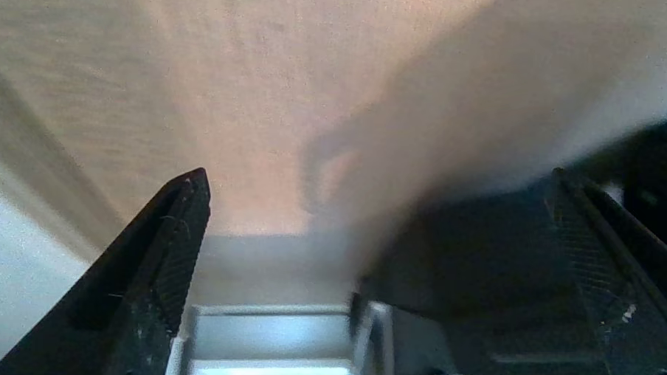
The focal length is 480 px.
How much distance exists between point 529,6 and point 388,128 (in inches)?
6.36

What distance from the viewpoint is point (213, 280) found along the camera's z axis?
0.811 meters

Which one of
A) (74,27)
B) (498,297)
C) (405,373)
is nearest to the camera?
(74,27)

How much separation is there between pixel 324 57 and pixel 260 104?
7.7cm

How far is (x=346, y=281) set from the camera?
0.842 m

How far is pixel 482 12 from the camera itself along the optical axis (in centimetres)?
33.4

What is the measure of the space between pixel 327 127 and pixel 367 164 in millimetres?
79

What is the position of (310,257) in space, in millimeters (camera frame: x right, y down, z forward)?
(-36, 111, 741)

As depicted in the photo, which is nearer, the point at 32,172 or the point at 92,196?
the point at 32,172

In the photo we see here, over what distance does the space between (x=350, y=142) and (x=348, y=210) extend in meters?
0.148

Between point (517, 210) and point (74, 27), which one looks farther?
point (517, 210)

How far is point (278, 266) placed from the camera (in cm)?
76.4

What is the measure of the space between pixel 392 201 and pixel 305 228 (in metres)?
0.129

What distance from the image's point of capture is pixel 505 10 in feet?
1.095

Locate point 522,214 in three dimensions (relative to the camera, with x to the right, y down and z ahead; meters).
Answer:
(0.179, 0.026, 0.452)

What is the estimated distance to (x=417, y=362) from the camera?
0.465 m

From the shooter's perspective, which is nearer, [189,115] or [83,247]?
[189,115]

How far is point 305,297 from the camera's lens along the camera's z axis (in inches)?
36.26

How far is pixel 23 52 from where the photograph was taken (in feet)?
1.128

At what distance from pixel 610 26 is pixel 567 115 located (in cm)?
10.7

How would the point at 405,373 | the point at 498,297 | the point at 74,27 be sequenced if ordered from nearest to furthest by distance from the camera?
1. the point at 74,27
2. the point at 498,297
3. the point at 405,373

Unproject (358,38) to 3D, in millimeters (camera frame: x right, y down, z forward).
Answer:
(18, -107, 352)

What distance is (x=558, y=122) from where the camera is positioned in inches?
17.71
